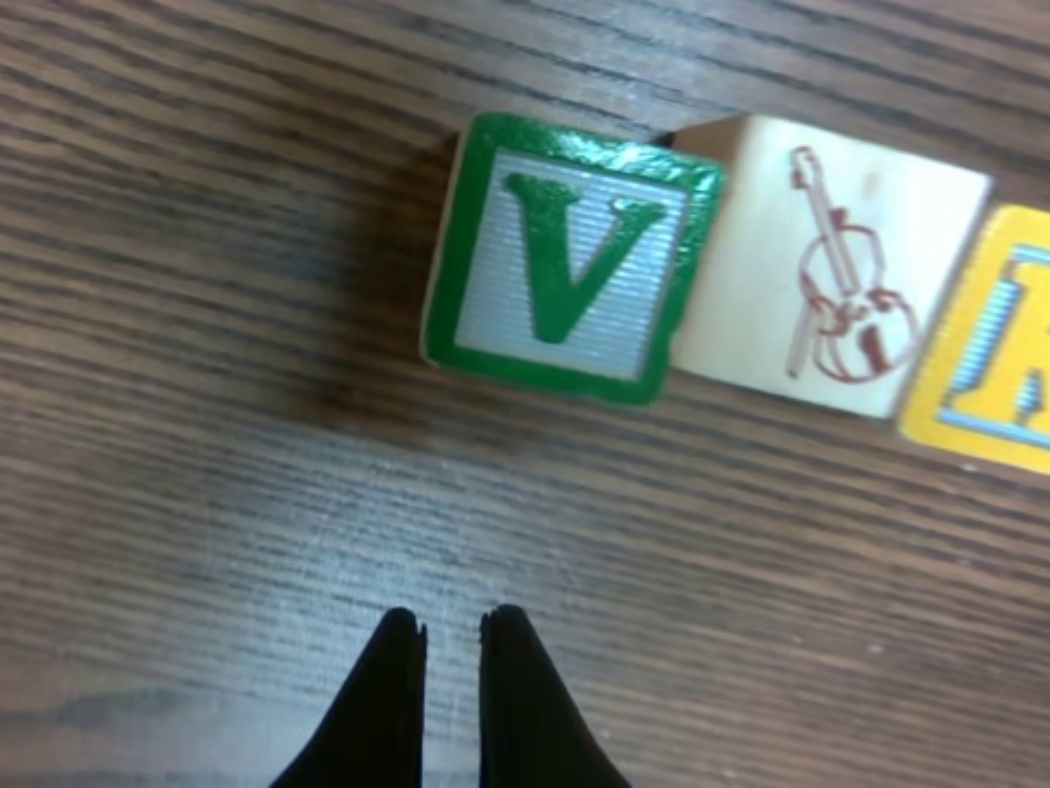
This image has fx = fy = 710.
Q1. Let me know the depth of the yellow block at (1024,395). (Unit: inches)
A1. 3.4in.

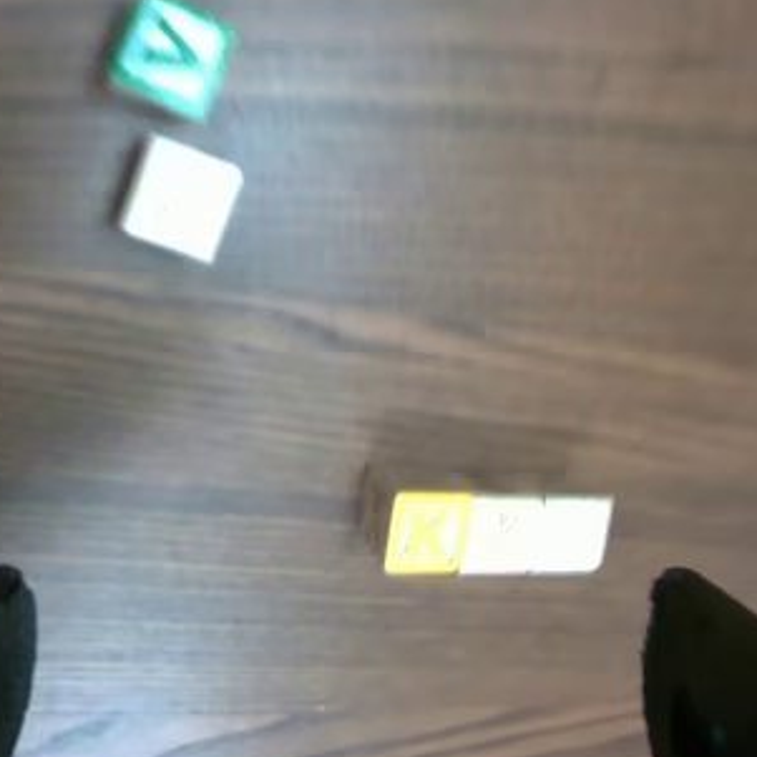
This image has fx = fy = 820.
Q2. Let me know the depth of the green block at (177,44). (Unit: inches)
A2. 9.5in.

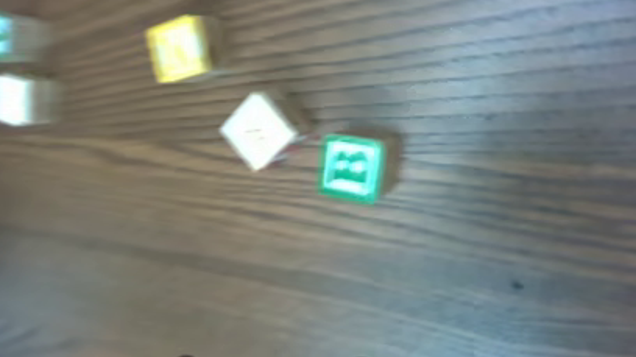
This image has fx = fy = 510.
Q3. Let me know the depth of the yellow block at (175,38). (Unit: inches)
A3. 10.5in.

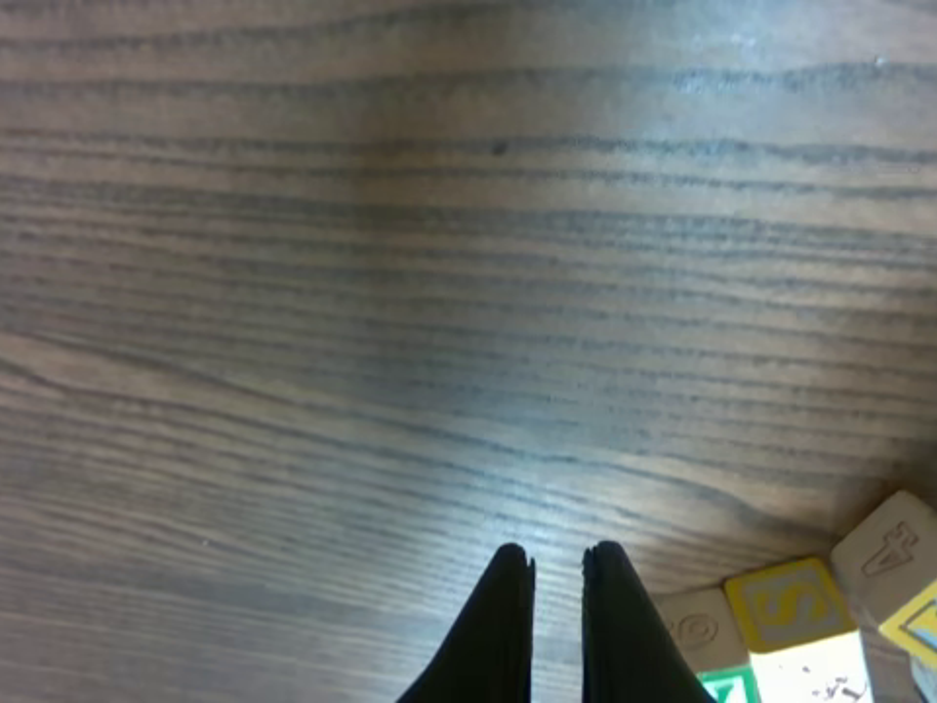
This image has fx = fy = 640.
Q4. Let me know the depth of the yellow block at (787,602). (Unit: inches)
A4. 7.1in.

